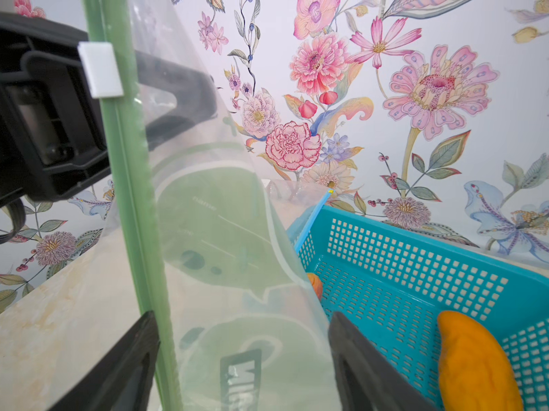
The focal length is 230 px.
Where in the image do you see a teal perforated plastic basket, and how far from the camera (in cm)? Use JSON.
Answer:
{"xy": [424, 256], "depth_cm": 42.3}

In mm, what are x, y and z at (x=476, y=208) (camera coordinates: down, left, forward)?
(4, -405, 525)

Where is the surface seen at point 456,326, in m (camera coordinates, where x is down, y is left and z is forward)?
(0.158, -0.252, 0.366)

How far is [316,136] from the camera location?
1.884 feet

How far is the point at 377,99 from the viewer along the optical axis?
48.4cm

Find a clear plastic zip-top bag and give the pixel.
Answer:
(227,220)

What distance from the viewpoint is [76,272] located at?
51.0cm

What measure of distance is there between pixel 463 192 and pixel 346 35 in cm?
37.5

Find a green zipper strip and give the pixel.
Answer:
[131,178]

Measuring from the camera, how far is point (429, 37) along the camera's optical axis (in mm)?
409

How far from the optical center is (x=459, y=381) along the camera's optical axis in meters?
0.305

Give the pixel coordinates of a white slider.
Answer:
(101,69)

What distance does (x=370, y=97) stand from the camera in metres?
0.487

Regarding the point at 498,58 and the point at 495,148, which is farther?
the point at 495,148

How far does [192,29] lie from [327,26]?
1.133 ft

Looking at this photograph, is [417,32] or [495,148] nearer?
[417,32]

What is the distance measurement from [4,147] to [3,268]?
64.2 centimetres

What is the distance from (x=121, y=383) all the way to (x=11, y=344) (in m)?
0.589

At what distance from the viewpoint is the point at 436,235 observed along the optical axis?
588 mm

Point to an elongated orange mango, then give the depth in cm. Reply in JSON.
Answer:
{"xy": [473, 359], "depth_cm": 32.1}

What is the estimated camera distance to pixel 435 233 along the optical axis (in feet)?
1.923

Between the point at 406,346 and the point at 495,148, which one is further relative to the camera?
the point at 495,148
